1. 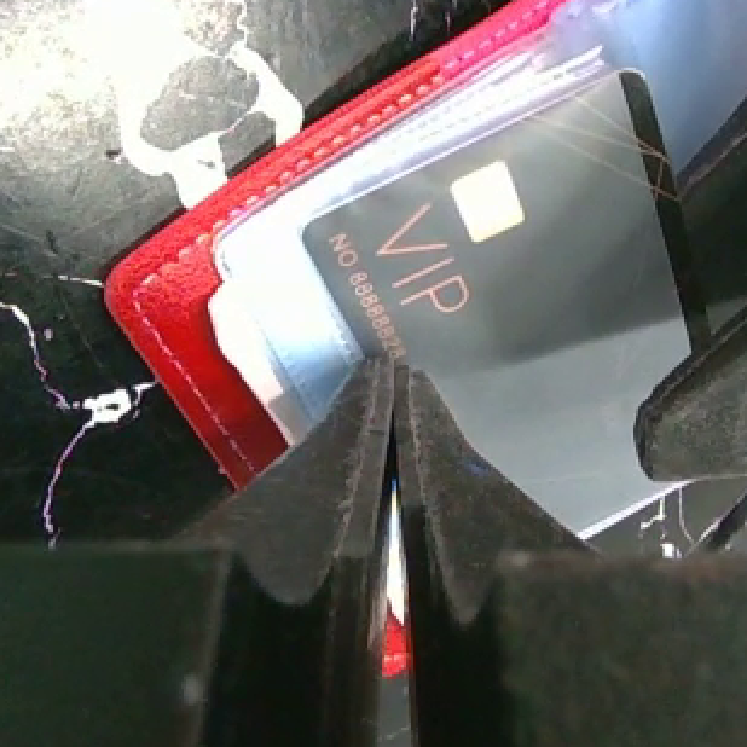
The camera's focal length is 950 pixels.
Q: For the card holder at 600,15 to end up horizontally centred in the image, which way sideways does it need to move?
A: Left.
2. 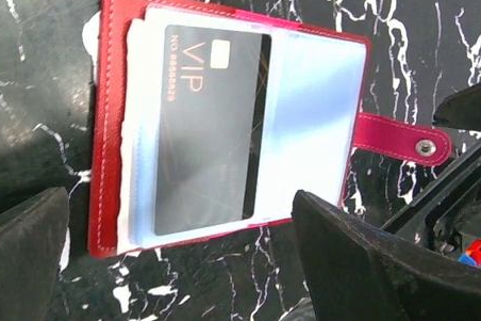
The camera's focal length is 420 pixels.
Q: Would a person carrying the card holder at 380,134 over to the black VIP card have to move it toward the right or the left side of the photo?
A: Left.
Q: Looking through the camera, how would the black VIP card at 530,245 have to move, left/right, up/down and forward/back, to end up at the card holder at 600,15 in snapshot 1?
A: Right 1.1 cm, up 3.5 cm, forward 0.2 cm.
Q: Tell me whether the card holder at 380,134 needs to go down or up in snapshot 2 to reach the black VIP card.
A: Up.
